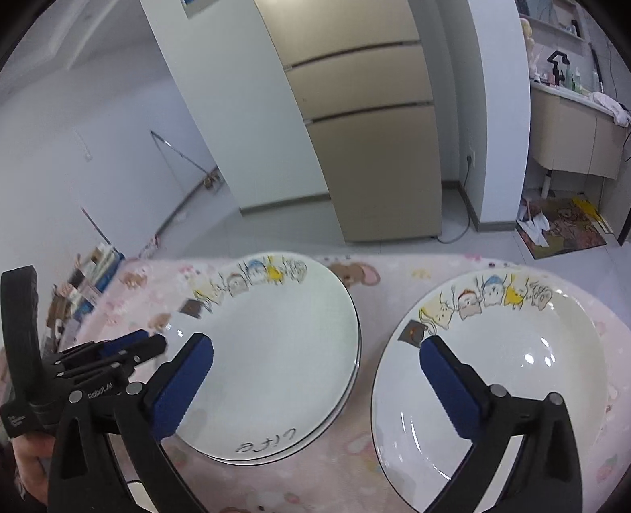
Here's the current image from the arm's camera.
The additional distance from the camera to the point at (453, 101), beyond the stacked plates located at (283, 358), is 842 mm.
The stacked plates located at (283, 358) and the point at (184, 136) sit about 3343 mm from each other.
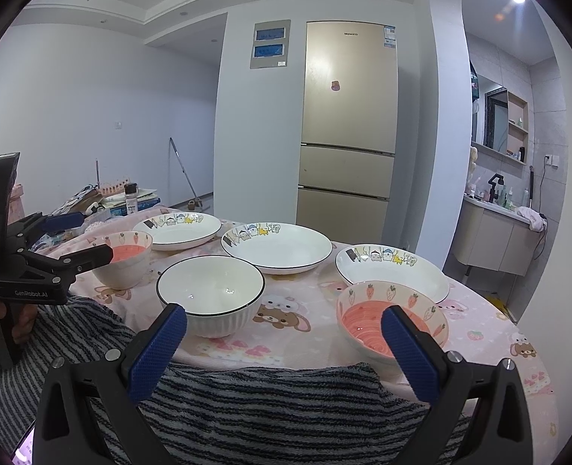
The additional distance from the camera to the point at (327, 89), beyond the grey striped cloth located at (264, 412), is 958 mm.
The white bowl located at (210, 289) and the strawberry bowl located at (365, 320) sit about 192 mm from each other.
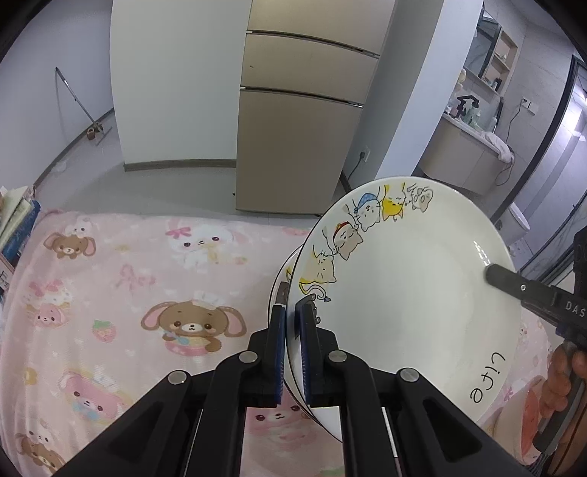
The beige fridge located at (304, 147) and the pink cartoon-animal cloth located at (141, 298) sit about 964 mm from each other.
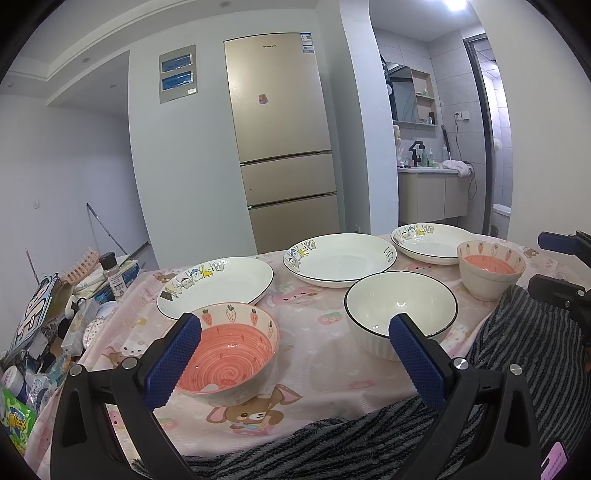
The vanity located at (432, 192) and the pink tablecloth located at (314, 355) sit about 1704 mm from each other.
